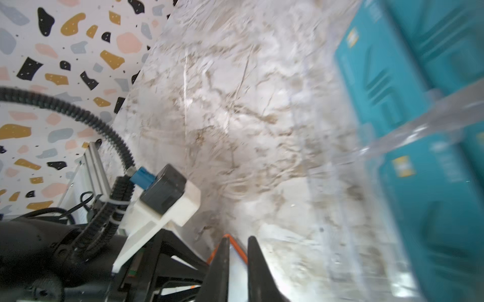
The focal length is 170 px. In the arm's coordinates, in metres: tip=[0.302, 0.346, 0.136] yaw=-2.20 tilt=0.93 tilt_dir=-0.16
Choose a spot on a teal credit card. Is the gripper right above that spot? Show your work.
Teal credit card: at (429, 184)
Where the gripper would land: (291, 228)
Offset right in the picture ≈ 0.095 m
Offset up in the picture ≈ 0.029 m
Picture right, in the arm's axes = (cos(yaw), sin(yaw)) = (cos(-2.20), sin(-2.20)) = (-0.589, -0.808)
Picture up, in the arm's axes = (-sin(yaw), cos(yaw)) = (0.808, -0.589)
Move = offset right × picture right + offset up × picture up = 0.095 × (-0.589, -0.808) + 0.029 × (0.808, -0.589) = (-0.033, -0.094) m
New position = tip + move = (0.302, 0.346) + (-0.033, -0.094) = (0.269, 0.252) m
Distance to move = √((-0.033)² + (-0.094)²) = 0.100 m
Lined up (within 0.02 m)? 0.100 ≥ 0.02, so no
